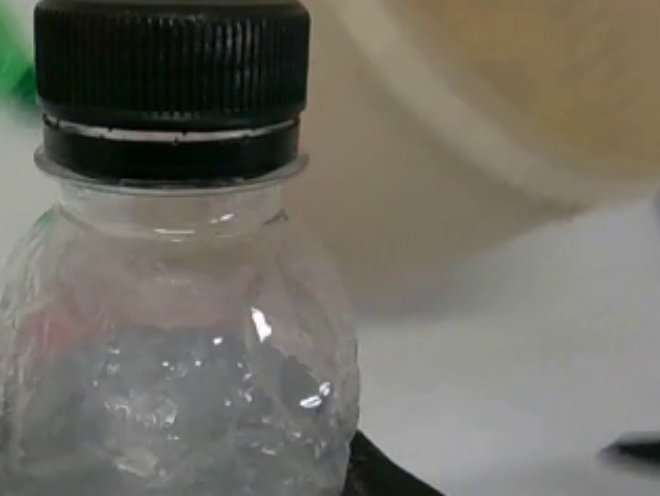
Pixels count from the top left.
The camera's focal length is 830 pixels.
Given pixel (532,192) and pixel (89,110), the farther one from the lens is pixel (532,192).
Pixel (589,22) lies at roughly 0.47 metres from the camera.
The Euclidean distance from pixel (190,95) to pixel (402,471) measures 0.05 metres.
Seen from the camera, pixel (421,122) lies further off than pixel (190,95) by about 0.21 metres.
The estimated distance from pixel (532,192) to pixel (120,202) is 0.25 metres.
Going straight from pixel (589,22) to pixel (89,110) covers 0.43 metres.
